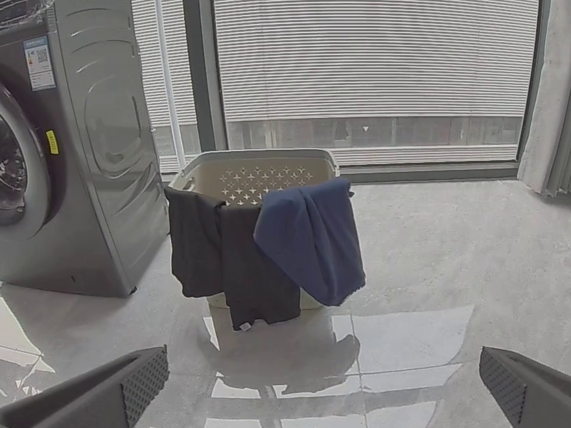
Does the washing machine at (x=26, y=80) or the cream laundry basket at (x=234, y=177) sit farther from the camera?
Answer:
the cream laundry basket
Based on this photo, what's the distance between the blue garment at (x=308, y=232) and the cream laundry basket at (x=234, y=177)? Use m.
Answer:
0.363 meters
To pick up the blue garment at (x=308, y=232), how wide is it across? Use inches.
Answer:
7.8 inches
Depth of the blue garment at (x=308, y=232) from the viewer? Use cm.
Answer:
65.3 centimeters
